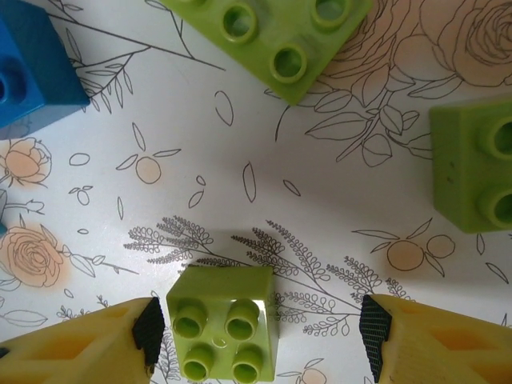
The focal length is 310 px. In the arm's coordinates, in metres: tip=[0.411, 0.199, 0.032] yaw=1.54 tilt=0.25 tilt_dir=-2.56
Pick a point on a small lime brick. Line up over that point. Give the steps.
Small lime brick: at (224, 328)
Spot straight below the gripper: (262, 310)
Gap right in the image ≈ -0.012 m
Gap up in the image ≈ -0.006 m
Image right, in the arm's axes = (cos(yaw), sin(yaw)) = (cos(1.54), sin(1.54)) = (0.031, 1.000)
Image up, in the arm's axes = (-sin(yaw), cos(yaw)) = (-1.000, 0.031)
Move = gap right × image right + gap up × image up = -0.012 × (0.031, 1.000) + (-0.006) × (-1.000, 0.031) = (0.006, -0.012) m
Target = tip + move = (0.411, 0.199) + (0.006, -0.012) = (0.417, 0.187) m
Length of the move = √(0.006² + (-0.012)²) = 0.013 m
Already lined up (within 0.02 m)? 0.013 < 0.02, so yes
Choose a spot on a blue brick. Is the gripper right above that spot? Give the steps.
Blue brick: at (32, 72)
Spot straight below the gripper: (262, 310)
Gap right in the image ≈ -0.061 m
Gap up in the image ≈ 0.069 m
Image right, in the arm's axes = (cos(yaw), sin(yaw)) = (cos(1.54), sin(1.54)) = (0.031, 1.000)
Image up, in the arm's axes = (-sin(yaw), cos(yaw)) = (-1.000, 0.031)
Move = gap right × image right + gap up × image up = -0.061 × (0.031, 1.000) + 0.069 × (-1.000, 0.031) = (-0.071, -0.059) m
Target = tip + move = (0.411, 0.199) + (-0.071, -0.059) = (0.340, 0.140) m
Length of the move = √((-0.071)² + (-0.059)²) = 0.092 m
Lined up (within 0.02 m)? 0.092 ≥ 0.02, so no
